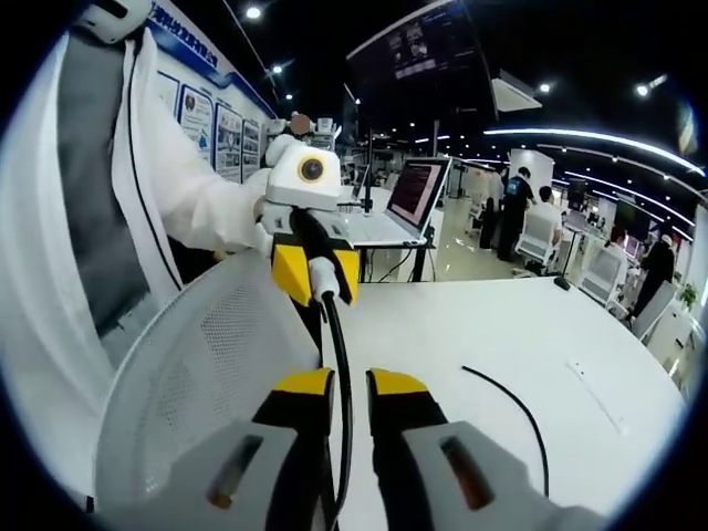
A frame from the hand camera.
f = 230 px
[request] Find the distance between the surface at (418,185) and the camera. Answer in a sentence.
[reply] The depth is 0.69 m.
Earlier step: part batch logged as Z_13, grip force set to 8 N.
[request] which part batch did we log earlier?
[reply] batch Z_13
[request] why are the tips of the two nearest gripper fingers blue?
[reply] They're yellow, not blue.
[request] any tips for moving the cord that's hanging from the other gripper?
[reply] go slowly, don't yank it
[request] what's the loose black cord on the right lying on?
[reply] a white tabletop
